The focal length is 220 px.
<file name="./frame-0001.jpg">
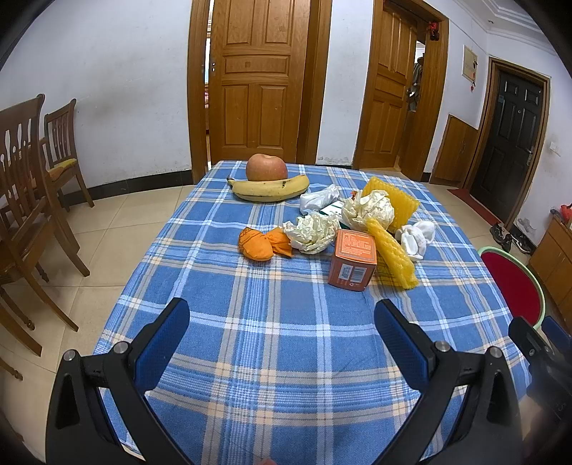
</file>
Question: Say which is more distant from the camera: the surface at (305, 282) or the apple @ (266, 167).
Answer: the apple @ (266, 167)

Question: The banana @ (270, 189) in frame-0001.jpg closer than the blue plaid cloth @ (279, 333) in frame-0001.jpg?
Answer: no

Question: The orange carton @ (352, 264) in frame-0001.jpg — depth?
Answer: roughly 211 millimetres

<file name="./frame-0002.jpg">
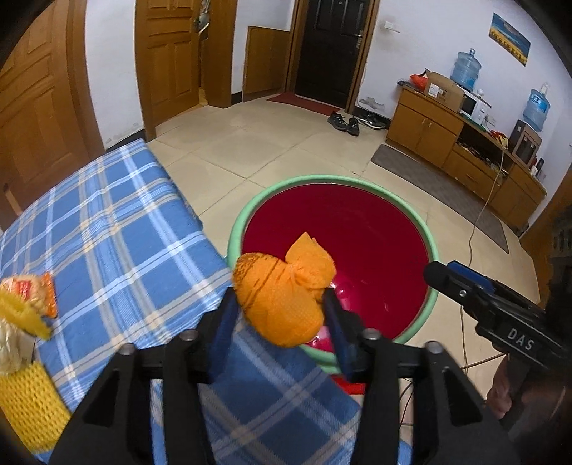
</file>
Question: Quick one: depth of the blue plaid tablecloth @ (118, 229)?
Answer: roughly 181 millimetres

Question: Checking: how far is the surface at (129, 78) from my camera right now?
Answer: roughly 901 millimetres

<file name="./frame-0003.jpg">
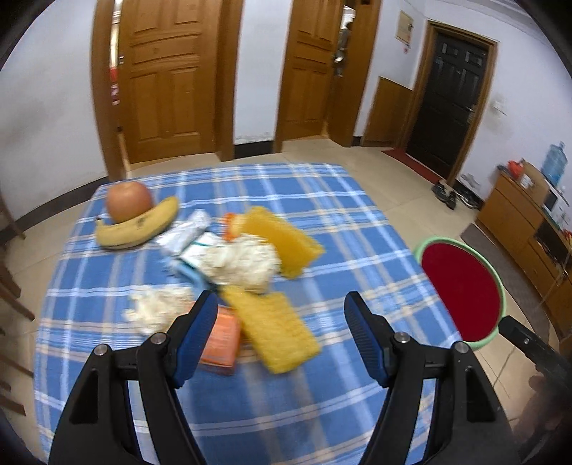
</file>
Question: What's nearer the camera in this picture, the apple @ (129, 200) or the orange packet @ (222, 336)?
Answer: the orange packet

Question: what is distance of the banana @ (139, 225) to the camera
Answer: roughly 237 millimetres

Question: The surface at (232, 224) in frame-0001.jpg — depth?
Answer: roughly 313 millimetres

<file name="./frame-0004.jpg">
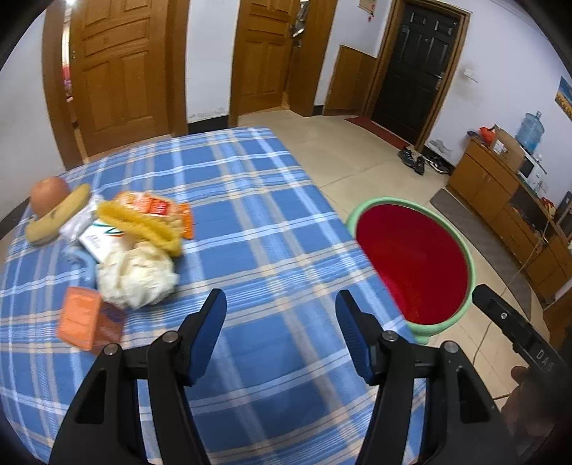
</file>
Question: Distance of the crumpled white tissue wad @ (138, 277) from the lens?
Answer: roughly 139 millimetres

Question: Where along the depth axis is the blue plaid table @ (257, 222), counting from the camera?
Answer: roughly 249 millimetres

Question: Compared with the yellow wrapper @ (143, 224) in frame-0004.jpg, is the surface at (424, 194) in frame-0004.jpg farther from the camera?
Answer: yes

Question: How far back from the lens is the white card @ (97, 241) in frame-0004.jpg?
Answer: roughly 172 millimetres

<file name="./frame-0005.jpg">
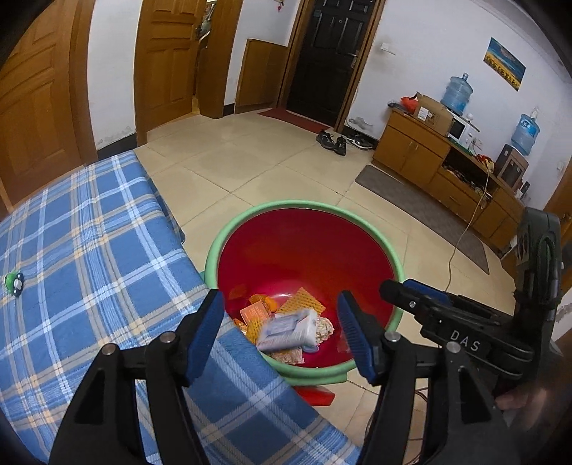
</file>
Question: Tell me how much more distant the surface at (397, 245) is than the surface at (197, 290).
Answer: roughly 979 millimetres

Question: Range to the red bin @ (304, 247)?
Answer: roughly 389 millimetres

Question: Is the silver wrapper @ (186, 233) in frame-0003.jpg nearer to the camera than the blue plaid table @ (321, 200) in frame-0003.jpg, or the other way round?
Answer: the silver wrapper

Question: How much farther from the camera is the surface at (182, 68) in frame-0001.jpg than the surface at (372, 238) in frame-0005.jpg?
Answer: 725 millimetres

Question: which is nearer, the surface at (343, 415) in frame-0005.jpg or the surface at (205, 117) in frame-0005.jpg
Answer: the surface at (343, 415) in frame-0005.jpg

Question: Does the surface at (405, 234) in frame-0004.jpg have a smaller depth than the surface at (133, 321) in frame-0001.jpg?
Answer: no

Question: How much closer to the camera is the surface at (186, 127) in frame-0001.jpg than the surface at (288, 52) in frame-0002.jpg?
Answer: 669 millimetres

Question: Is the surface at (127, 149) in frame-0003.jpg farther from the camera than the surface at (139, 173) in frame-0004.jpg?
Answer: yes

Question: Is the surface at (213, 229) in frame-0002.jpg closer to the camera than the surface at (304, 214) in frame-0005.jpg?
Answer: no

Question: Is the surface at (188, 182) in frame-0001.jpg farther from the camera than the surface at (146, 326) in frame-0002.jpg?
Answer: yes

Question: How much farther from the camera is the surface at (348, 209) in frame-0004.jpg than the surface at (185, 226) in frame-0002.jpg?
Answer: 986 millimetres

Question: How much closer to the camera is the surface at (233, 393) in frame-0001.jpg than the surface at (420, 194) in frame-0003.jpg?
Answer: 1554 millimetres

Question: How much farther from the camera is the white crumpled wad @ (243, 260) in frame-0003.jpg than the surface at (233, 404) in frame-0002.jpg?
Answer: 66 millimetres

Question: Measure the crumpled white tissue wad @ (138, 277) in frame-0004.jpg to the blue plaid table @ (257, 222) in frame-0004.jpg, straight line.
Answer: roughly 145 millimetres

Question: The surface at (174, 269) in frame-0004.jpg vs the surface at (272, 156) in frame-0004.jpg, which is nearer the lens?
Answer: the surface at (174, 269) in frame-0004.jpg

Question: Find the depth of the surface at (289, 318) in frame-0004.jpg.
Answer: roughly 184 millimetres

